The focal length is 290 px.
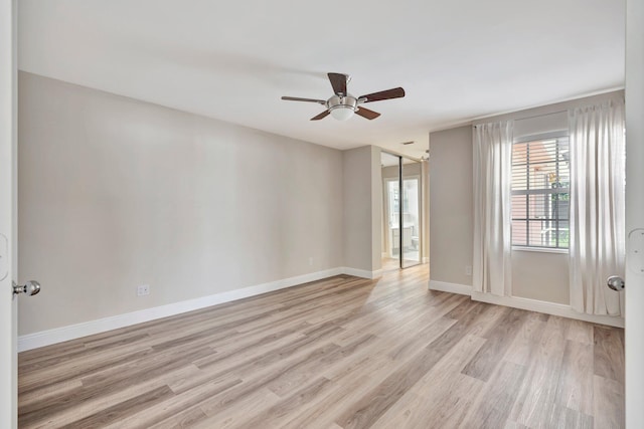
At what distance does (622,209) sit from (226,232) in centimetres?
451

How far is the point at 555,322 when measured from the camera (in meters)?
3.22

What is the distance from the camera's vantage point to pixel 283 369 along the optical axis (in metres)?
2.28

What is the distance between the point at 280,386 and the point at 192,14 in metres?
2.58

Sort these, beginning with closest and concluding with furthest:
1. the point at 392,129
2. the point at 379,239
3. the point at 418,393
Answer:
the point at 418,393
the point at 392,129
the point at 379,239

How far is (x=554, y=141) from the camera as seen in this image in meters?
3.50

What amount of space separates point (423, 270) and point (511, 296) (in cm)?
220

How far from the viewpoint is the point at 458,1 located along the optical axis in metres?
1.76

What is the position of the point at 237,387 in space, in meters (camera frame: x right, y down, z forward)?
(-0.59, 1.22, 2.05)

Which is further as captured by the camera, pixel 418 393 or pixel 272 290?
pixel 272 290

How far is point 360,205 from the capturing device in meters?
5.53

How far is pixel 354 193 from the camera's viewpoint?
5633 mm

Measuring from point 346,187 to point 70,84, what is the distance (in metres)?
4.22

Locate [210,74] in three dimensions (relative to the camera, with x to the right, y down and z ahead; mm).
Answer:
(-1016, -1278, 2652)

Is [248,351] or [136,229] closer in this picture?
[248,351]

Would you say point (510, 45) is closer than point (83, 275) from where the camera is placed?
Yes

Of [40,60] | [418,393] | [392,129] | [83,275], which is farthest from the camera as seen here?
[392,129]

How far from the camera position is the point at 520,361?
238 cm

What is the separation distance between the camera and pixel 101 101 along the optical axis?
2953 millimetres

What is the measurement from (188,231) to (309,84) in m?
2.26

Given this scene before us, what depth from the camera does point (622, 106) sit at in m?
2.97

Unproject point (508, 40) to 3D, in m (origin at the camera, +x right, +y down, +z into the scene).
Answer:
(1.37, -1.28, 2.14)

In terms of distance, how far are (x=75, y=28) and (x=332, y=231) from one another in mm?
4364
